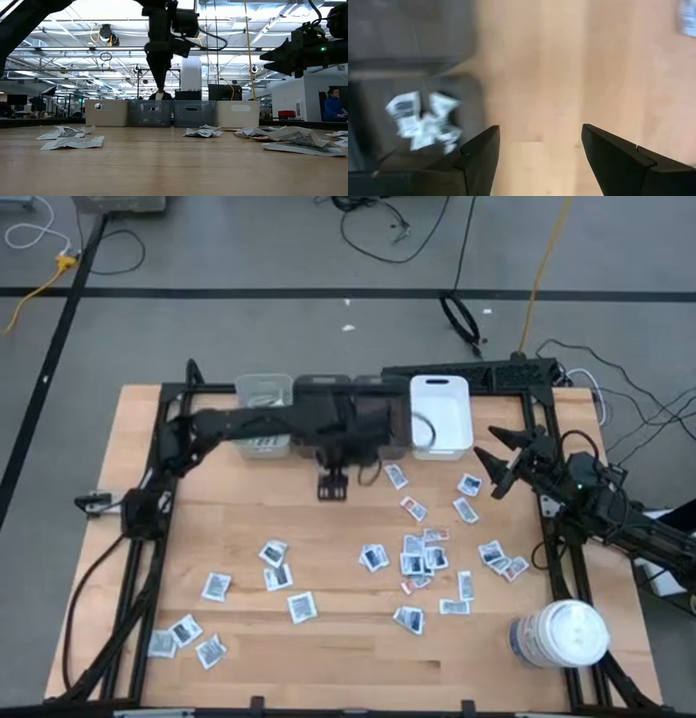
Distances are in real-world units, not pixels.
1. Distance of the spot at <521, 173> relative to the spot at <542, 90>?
12.6 cm.
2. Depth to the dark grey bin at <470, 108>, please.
22.4 cm.
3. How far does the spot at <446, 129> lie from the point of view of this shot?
23.0 cm.
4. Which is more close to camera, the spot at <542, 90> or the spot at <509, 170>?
The spot at <542, 90>.
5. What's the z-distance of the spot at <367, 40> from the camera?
21.1 cm.
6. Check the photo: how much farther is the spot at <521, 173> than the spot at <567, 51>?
5.7 cm.
